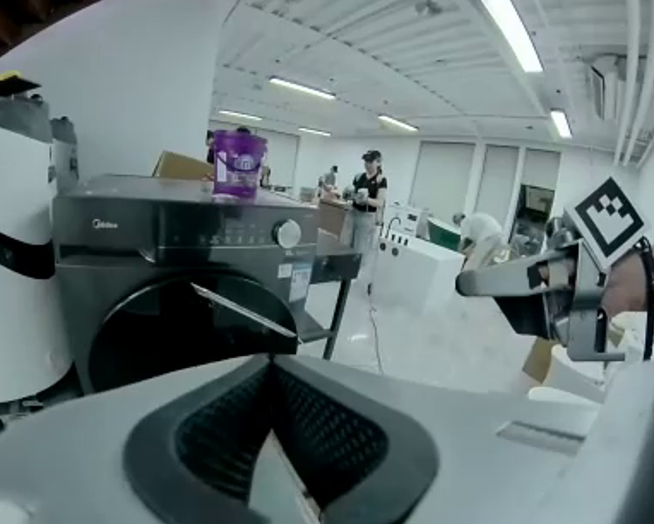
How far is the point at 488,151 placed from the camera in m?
4.985

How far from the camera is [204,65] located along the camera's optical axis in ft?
4.572

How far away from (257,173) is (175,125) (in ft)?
4.222

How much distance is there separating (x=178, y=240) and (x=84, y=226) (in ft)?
0.595

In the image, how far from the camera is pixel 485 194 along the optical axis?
5.133m

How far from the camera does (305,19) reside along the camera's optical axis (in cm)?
204.4

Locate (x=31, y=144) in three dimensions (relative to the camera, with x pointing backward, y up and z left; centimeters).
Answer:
(-32.7, 27.2, 69.4)

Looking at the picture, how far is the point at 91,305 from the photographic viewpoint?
1.247 feet

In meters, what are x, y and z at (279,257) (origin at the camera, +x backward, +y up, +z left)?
(-0.602, 0.009, 0.110)

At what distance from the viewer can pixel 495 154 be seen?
4.876 meters

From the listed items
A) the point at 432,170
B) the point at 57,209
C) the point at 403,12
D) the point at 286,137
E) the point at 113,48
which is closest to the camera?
the point at 57,209

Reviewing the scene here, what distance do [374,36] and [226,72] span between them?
2505 mm

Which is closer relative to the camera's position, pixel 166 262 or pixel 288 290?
pixel 166 262

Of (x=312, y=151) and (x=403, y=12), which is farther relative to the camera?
(x=312, y=151)

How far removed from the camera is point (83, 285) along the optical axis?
1.180 ft

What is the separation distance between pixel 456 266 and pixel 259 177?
299.4 centimetres

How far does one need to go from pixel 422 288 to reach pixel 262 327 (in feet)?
8.598

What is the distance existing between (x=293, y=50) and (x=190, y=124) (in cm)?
221.3

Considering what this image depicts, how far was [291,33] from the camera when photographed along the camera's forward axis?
2.239m

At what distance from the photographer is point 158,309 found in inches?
16.71

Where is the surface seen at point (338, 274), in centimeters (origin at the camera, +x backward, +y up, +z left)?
(-133.7, -6.6, -5.7)

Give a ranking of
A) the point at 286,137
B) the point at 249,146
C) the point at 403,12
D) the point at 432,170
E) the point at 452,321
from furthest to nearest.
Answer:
the point at 432,170
the point at 286,137
the point at 452,321
the point at 403,12
the point at 249,146

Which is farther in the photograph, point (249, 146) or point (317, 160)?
point (317, 160)
